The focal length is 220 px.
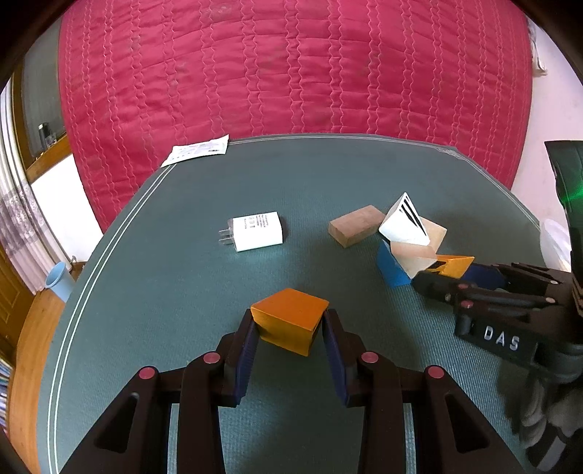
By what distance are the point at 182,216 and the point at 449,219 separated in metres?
0.340

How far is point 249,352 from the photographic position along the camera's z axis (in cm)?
9.2

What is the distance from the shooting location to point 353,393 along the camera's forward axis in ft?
0.213

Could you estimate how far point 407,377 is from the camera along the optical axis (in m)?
0.070

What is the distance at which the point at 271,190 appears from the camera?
0.284m

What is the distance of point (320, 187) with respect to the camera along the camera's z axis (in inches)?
11.23

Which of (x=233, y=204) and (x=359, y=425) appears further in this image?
(x=233, y=204)

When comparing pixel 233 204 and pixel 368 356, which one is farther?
pixel 233 204

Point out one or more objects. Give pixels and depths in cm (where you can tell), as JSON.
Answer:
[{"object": "white charger plug", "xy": [257, 230], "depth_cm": 19.4}, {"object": "paper slip", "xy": [198, 149], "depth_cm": 42.6}, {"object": "orange block", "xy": [290, 320], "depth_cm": 9.6}, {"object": "red quilted cover", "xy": [291, 72], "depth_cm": 39.9}, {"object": "clear plastic container", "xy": [555, 242]}]

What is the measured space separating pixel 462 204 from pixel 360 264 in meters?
0.227

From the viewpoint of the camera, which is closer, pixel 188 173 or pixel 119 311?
pixel 119 311

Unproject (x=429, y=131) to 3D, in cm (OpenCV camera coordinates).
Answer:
(40.1, -36.8, 50.1)

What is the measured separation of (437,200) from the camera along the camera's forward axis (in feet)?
0.879

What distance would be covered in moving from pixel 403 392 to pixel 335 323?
48mm

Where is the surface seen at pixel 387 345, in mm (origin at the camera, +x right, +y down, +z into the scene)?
(64, 61, 136)

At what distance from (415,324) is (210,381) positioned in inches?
5.64

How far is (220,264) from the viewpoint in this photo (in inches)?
7.64

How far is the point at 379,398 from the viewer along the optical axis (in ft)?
0.188
